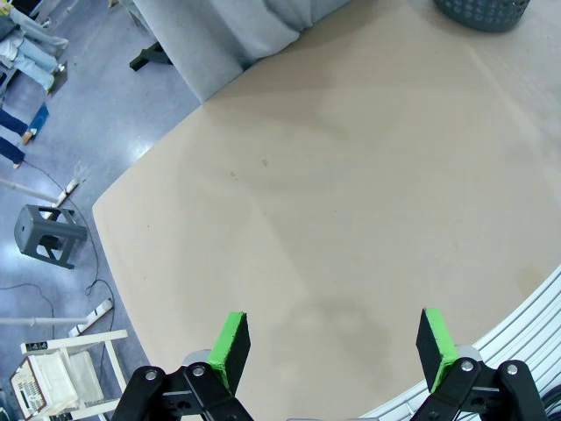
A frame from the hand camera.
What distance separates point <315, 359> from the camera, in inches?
About 16.3in.

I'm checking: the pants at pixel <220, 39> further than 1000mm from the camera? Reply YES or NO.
NO

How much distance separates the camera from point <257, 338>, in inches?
Roughly 17.6in.

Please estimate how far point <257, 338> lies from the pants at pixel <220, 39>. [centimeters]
Best guess: 48.2cm.

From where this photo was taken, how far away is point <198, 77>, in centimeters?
About 51.1cm from the camera.

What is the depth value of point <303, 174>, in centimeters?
Depth: 47.2cm.

